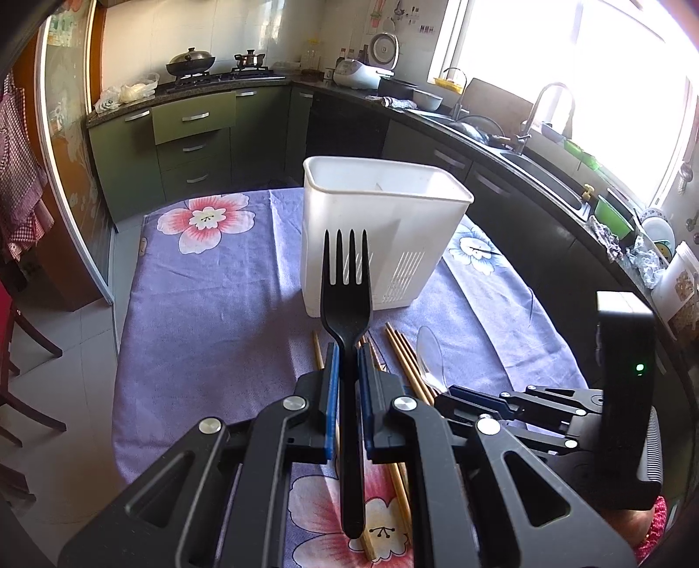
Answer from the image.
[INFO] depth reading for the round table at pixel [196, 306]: 0.269 meters
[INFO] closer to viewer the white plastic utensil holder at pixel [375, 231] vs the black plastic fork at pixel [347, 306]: the black plastic fork
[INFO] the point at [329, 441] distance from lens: 0.066 meters
